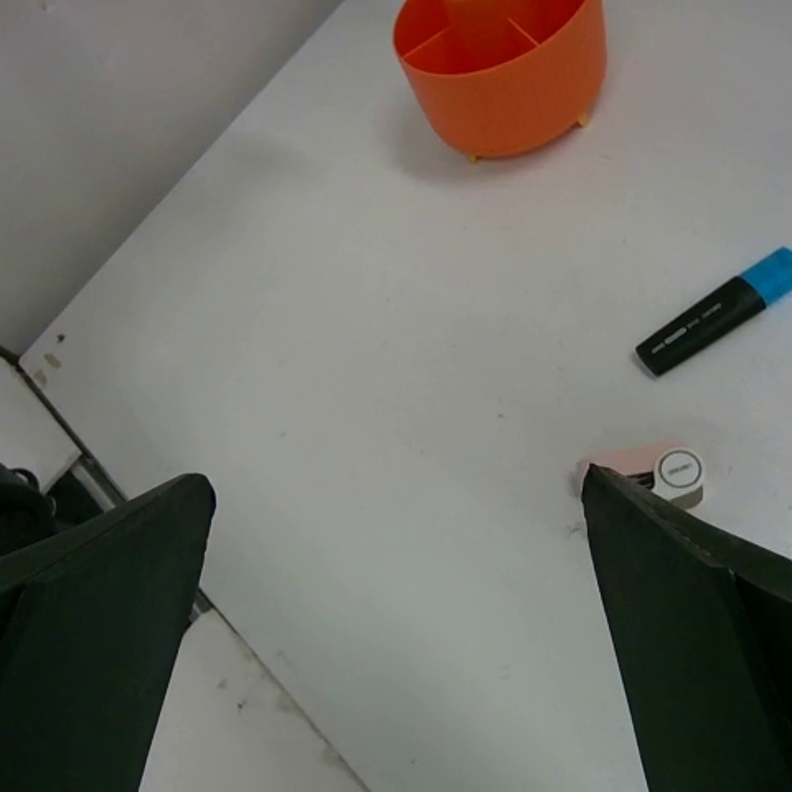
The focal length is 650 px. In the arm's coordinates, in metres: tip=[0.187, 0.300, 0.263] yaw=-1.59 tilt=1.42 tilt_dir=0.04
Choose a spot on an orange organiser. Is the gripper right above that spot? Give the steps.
Orange organiser: at (505, 73)
Going straight down, the gripper lands at: (580, 652)
Offset right in the image: about 0.015 m (measured parallel to the ground, though from here the point appears left of the landing spot)
Offset up in the image: about 0.341 m
Image right, in the arm's axes = (cos(yaw), sin(yaw)) = (cos(-1.59), sin(-1.59)) = (-0.019, -1.000)
Image up, in the arm's axes = (-sin(yaw), cos(yaw)) = (1.000, -0.019)
Move = offset right * image right + offset up * image up = 0.015 * (-0.019, -1.000) + 0.341 * (1.000, -0.019) = (0.341, -0.021) m
Target = tip + move = (0.187, 0.300) + (0.341, -0.021) = (0.528, 0.279) m
Distance to move = sqrt(0.341^2 + (-0.021)^2) = 0.342 m
Lined up (within 0.02 m)? 0.342 >= 0.02, so no
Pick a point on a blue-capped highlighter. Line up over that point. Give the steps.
Blue-capped highlighter: at (784, 271)
Going straight down, the gripper lands at: (580, 652)
Offset right in the image: about 0.148 m
Offset up in the image: about 0.195 m
Image right, in the arm's axes = (cos(yaw), sin(yaw)) = (cos(-1.59), sin(-1.59)) = (-0.019, -1.000)
Image up, in the arm's axes = (-sin(yaw), cos(yaw)) = (1.000, -0.019)
Move = offset right * image right + offset up * image up = 0.148 * (-0.019, -1.000) + 0.195 * (1.000, -0.019) = (0.192, -0.152) m
Target = tip + move = (0.187, 0.300) + (0.192, -0.152) = (0.379, 0.148) m
Distance to move = sqrt(0.192^2 + (-0.152)^2) = 0.245 m
Already lined up (within 0.02 m)? 0.245 >= 0.02, so no
